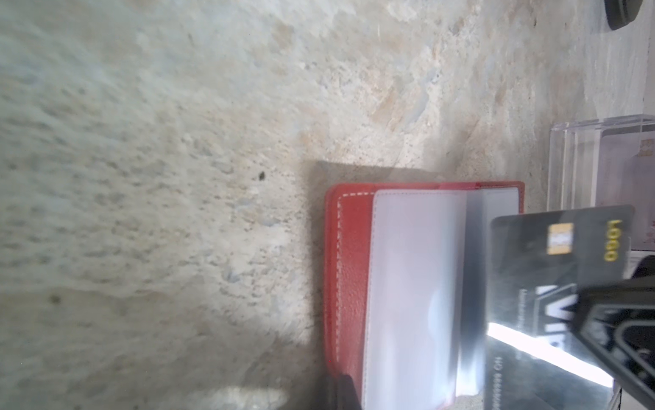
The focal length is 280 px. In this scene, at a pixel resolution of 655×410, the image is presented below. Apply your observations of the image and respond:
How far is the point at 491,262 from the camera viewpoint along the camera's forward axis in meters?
0.116

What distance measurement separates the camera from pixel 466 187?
0.132 meters

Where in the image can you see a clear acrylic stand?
(577,153)

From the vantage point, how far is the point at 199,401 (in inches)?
2.67

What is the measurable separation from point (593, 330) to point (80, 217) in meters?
0.178

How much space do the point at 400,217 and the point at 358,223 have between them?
0.071ft

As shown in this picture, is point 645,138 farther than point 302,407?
Yes

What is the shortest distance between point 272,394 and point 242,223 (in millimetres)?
47

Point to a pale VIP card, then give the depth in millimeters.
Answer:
[652,183], 212 millimeters

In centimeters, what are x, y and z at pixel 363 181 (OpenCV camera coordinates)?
(1.2, -0.7, 9.9)

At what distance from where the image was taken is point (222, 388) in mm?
71

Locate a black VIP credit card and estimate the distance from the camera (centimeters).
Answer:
[556, 307], 11.8 centimeters

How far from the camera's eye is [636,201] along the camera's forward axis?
216 mm

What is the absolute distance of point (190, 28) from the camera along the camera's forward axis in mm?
66

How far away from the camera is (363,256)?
95 mm

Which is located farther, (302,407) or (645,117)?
(645,117)

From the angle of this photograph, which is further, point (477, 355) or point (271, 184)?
point (477, 355)

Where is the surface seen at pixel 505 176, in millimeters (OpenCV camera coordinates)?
(107, -15, 171)

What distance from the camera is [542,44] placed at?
7.78 inches

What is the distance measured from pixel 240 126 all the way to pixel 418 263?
81 millimetres
